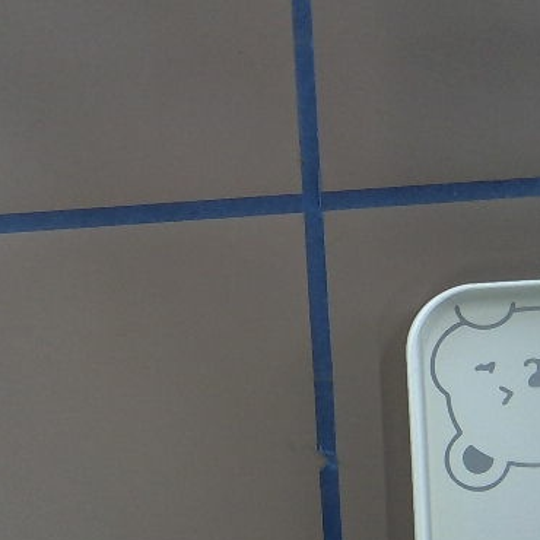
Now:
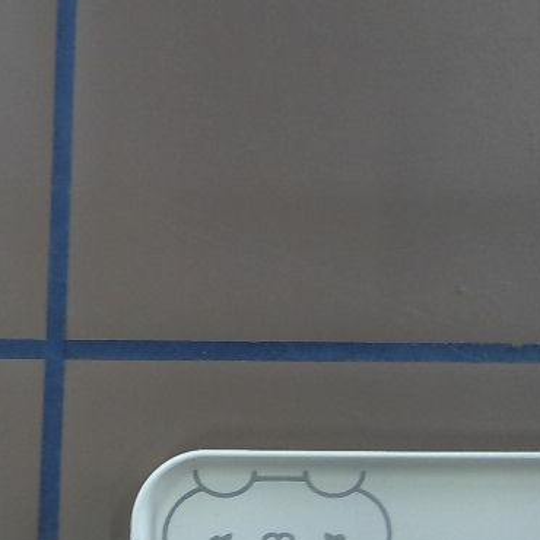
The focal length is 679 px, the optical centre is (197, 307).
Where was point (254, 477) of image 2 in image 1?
[513, 309]
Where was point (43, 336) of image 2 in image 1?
[299, 190]
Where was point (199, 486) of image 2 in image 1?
[461, 320]
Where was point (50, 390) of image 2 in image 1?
[312, 241]
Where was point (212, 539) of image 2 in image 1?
[477, 367]
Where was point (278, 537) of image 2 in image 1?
[538, 362]
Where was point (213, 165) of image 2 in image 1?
[452, 7]
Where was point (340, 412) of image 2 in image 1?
out of view
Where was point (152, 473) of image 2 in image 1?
[420, 311]
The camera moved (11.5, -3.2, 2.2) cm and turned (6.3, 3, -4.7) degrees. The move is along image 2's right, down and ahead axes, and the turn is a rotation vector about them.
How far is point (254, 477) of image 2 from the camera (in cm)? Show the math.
In image 1: (513, 309)
Lens distortion: small
Corrected for the turn = (513, 309) rotated by (-6.3, -3, 4.7) degrees = (469, 407)
Parallax in x = 469 - 254 = 215 px
Pixels from centre = 469 - 197 = 272 px
Depth = (focal length · move right - pixels from centre · move ahead) / parallax = (679 · 11.5 - 272 · 2.2) / 215 = (7808.5 - 598.4) / 215 = 7210.1 / 215 = 33.5 cm
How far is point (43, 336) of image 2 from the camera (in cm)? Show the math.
In image 1: (299, 190)
Lens distortion: small
Corrected for the turn = (299, 190) rotated by (-6.3, -3, 4.7) degrees = (268, 273)
Parallax in x = 268 - 43 = 225 px
Pixels from centre = 268 - 197 = 71 px
Depth = (focal length · move right - pixels from centre · move ahead) / parallax = (679 · 11.5 - 71 · 2.2) / 225 = (7808.5 - 156.2) / 225 = 7652.3 / 225 = 34.0 cm
